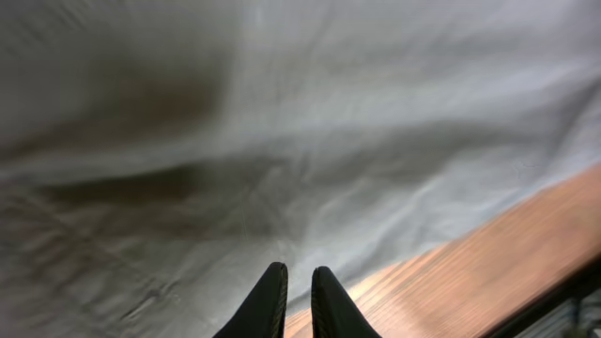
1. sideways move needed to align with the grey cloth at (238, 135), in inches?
left: 1.3 inches
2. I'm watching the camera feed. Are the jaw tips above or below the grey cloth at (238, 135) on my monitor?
below
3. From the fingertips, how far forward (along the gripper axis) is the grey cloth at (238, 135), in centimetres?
about 8.2 centimetres
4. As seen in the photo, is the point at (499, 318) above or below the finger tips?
below
